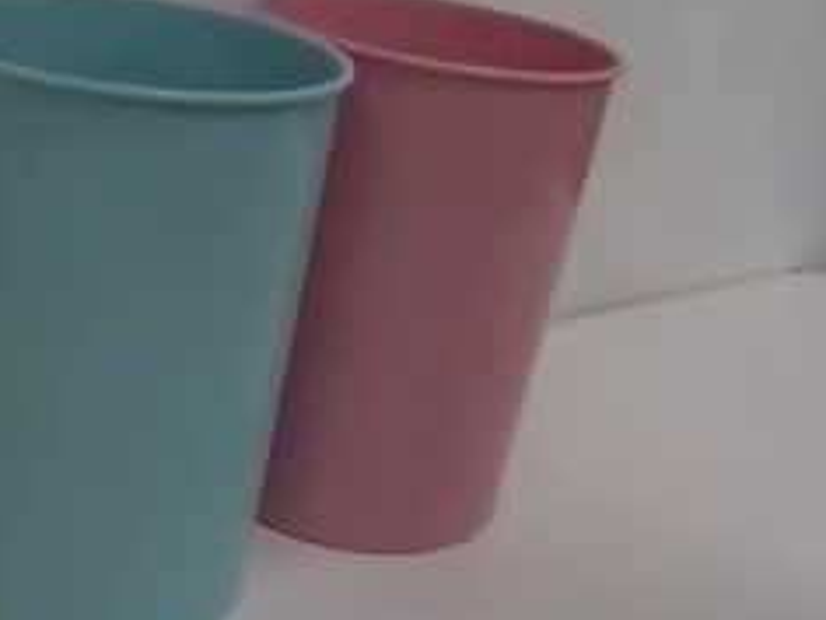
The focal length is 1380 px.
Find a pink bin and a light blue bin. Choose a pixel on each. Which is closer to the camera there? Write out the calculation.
Pink bin: pixel (456, 176), depth ≈ 53.2 cm
Light blue bin: pixel (99, 271), depth ≈ 44.1 cm
Compare the depths: 44.1 < 53.2
Answer: light blue bin
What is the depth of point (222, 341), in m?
0.47
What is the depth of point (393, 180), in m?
0.53
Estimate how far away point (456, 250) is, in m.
0.55
